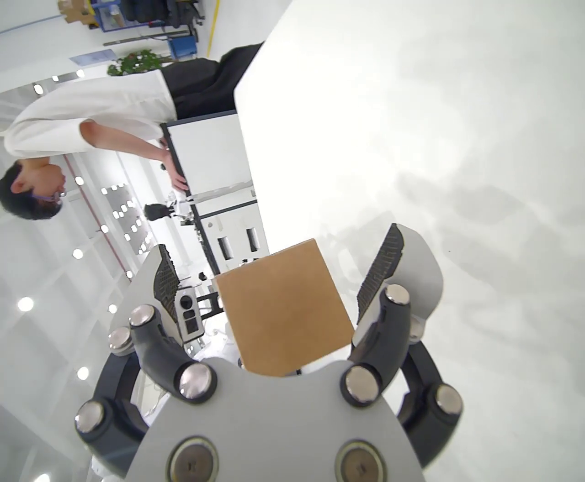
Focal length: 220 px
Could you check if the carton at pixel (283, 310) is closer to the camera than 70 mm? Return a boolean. False
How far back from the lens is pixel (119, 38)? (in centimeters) 418.2 cm.
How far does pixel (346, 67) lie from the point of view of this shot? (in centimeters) 18.7 cm.
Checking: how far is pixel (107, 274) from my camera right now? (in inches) 246.0 in.
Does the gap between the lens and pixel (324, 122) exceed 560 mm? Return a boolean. False
